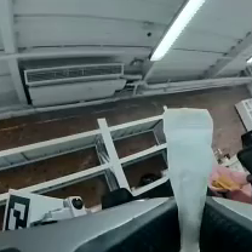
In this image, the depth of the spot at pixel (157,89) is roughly 3.20 m.
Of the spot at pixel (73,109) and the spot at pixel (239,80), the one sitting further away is the spot at pixel (239,80).
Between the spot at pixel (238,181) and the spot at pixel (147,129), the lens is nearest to the spot at pixel (238,181).
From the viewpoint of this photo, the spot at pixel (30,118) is 2.76 m away.
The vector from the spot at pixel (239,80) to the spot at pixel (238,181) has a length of 3.14 m.
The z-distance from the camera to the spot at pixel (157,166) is 2.97 m.
